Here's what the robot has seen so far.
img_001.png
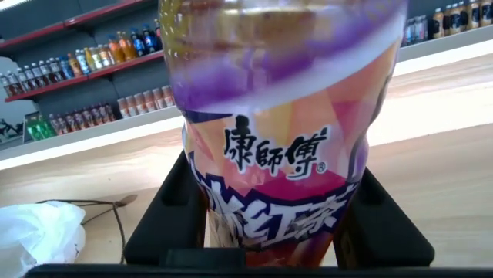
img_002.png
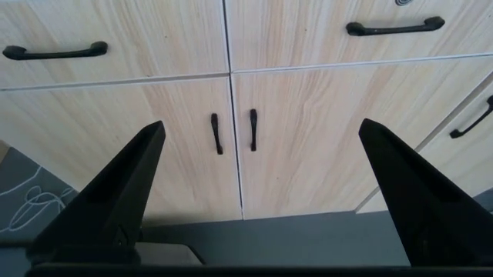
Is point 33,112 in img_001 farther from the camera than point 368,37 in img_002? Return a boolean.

true

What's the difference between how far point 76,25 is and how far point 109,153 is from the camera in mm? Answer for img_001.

1338 mm

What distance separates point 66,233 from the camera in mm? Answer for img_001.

409 mm

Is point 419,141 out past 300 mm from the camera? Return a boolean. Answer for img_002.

true

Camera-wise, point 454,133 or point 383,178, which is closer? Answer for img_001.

point 383,178

